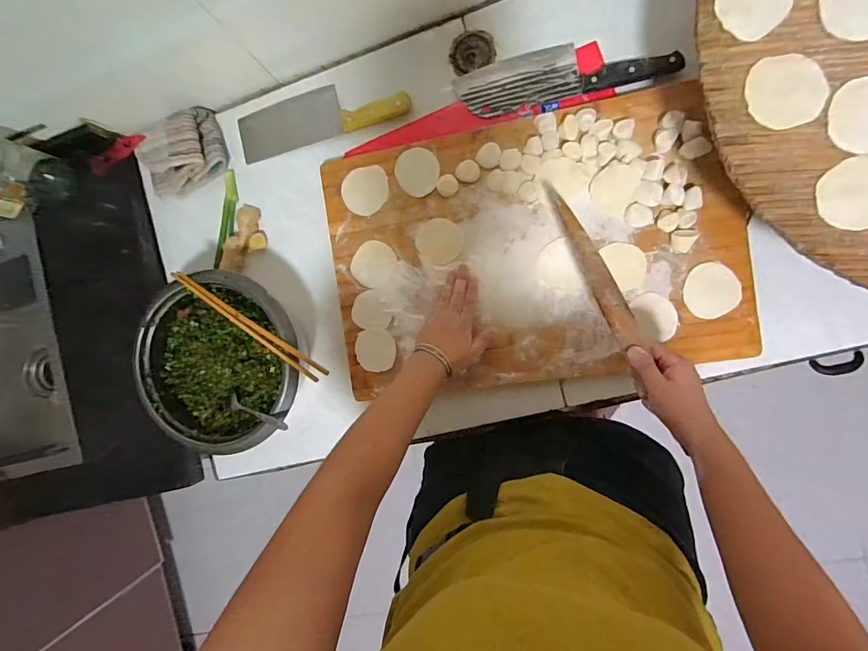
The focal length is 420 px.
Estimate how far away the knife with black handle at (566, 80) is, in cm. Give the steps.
Endpoints: (459, 101), (679, 51)
Actual size ≈ 31.5 cm
Size in the image = √((679 - 459)² + (101 - 51)²) = 226 px
Depth = focal length · actual size / size in the image = 420 · 31.5 / 226 = 58.5 cm
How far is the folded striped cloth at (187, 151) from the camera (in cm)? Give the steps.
Endpoints: (141, 165), (220, 125)
Actual size ≈ 14.4 cm
Size in the image = √((220 - 141)² + (165 - 125)²) = 89 px
Depth = focal length · actual size / size in the image = 420 · 14.4 / 89 = 68.0 cm
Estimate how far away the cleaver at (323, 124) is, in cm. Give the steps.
Endpoints: (241, 143), (406, 92)
Actual size ≈ 27.0 cm
Size in the image = √((406 - 241)² + (143 - 92)²) = 173 px
Depth = focal length · actual size / size in the image = 420 · 27.0 / 173 = 65.5 cm
